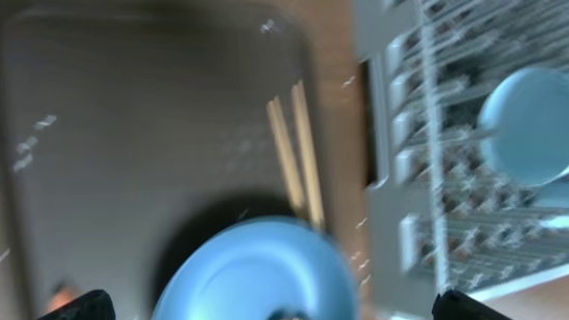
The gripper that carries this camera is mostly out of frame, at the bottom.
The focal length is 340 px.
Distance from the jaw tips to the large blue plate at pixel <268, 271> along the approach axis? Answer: 211mm.
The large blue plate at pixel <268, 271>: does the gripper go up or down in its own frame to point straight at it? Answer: Down.
